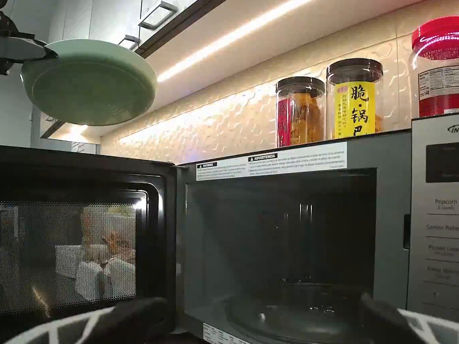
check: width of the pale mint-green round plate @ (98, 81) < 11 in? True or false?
true
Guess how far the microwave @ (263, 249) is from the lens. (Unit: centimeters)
71.3
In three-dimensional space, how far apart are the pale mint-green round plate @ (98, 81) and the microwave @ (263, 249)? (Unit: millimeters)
451
